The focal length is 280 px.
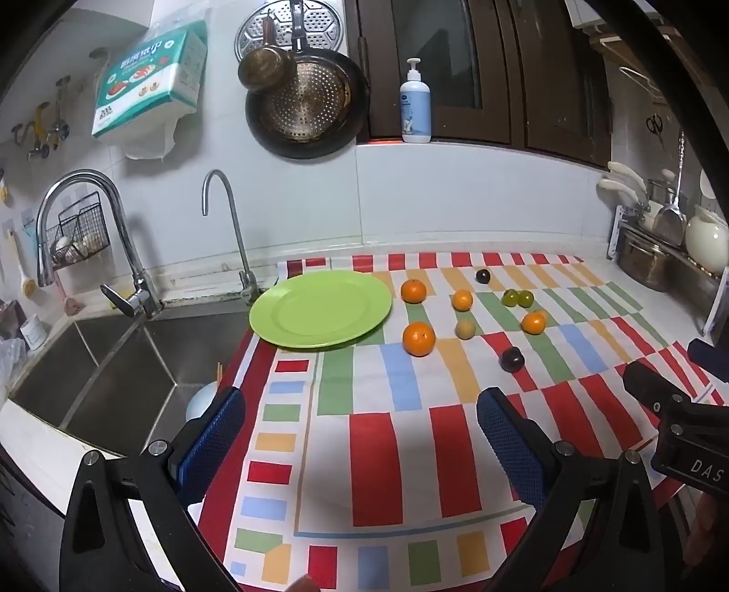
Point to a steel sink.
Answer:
[114,368]

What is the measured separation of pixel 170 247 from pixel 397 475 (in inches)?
25.80

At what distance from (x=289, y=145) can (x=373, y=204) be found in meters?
0.203

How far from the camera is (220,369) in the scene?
54.9cm

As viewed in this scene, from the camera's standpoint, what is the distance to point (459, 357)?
325 mm

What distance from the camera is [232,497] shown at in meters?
0.187

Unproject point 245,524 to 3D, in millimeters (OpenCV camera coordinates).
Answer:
(-95, 177, 166)

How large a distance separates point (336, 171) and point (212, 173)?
0.242 meters

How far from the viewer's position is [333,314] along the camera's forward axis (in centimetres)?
42.0

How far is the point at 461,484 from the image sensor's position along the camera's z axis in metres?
0.191

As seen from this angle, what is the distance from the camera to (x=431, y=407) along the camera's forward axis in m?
0.267

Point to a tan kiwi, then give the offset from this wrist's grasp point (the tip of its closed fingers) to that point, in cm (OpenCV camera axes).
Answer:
(465, 328), offset (13.6, -1.0, 21.7)

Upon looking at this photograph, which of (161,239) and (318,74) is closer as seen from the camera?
(318,74)

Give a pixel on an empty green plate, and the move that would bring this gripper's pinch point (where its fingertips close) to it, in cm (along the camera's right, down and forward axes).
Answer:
[321, 308], offset (-6.2, -3.6, 30.6)

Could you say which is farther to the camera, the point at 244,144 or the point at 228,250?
the point at 228,250

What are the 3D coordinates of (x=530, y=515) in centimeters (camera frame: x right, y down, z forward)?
(13.8, 16.8, 15.0)

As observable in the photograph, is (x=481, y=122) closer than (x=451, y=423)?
No

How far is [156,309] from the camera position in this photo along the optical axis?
1.698 ft

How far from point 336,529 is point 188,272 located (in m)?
0.611

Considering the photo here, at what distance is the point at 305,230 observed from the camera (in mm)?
549
